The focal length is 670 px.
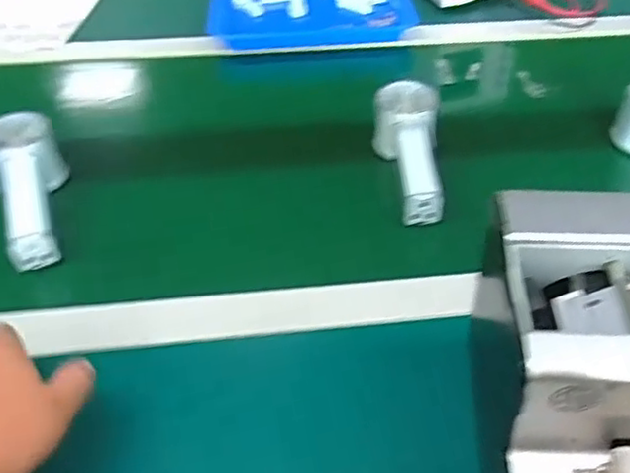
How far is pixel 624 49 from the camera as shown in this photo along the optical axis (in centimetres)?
99.4

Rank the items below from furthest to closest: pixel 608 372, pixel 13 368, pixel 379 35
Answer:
1. pixel 379 35
2. pixel 13 368
3. pixel 608 372

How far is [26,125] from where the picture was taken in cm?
62.5

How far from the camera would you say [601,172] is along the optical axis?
2.276 ft

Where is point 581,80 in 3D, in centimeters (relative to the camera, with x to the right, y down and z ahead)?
(42.8, -24.9, 103.1)

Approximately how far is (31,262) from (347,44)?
0.473 m

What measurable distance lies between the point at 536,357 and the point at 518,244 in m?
0.072

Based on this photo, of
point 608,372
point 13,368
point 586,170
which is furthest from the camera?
point 586,170

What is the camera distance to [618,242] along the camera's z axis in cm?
33.7

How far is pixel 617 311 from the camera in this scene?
0.332m

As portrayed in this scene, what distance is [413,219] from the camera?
1.877ft

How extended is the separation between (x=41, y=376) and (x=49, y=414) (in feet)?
0.090

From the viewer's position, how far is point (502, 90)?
3.380 ft

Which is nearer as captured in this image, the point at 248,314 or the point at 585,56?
the point at 248,314

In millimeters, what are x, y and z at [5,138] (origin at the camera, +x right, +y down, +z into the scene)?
(-274, -88, 621)

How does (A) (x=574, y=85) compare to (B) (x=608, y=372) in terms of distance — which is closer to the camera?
(B) (x=608, y=372)

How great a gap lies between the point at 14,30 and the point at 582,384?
2.907 feet

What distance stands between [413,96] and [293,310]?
248mm

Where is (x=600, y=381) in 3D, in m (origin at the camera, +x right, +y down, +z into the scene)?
(0.126, 0.064, 0.289)

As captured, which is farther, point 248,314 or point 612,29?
point 612,29

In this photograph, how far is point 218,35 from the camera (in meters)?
0.838

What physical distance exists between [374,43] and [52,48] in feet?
1.322

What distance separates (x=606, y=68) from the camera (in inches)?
39.84
